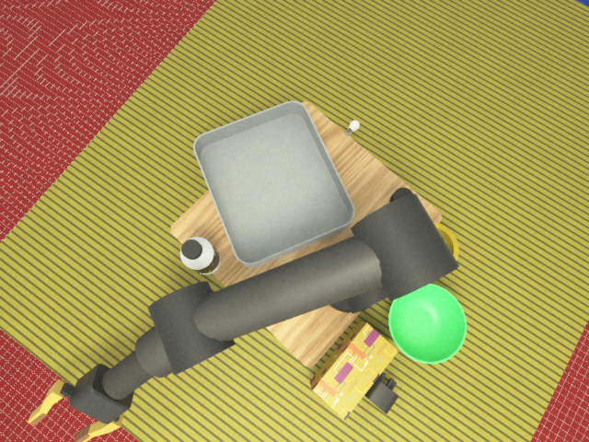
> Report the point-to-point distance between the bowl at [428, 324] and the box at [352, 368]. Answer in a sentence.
The vector from the bowl at [428, 324] to the box at [352, 368] has a length of 179 mm.
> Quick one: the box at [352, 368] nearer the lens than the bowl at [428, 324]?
yes
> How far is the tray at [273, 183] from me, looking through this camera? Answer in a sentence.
The tray at [273, 183] sits 746 mm from the camera.
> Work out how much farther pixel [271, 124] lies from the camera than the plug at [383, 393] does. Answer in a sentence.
Subtracting the depth of the plug at [383, 393] from that of pixel [271, 124] gives 157 mm.
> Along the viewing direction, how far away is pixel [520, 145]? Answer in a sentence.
The range from the camera to pixel [520, 145] is 774 mm.
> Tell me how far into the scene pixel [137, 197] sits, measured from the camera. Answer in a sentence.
In camera coordinates, pixel [137, 197] has a depth of 740 mm.
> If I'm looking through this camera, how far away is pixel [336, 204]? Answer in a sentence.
Looking through the camera, pixel [336, 204] is about 736 mm away.
